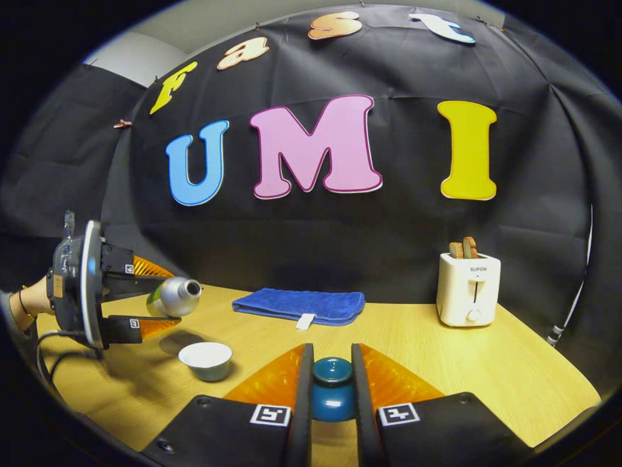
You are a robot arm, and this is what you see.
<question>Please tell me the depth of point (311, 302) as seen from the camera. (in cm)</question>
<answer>about 63.4 centimetres</answer>
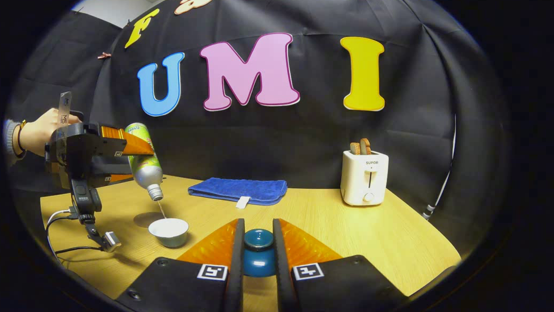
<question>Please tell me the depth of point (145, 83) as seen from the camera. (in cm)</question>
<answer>about 64.0 centimetres</answer>
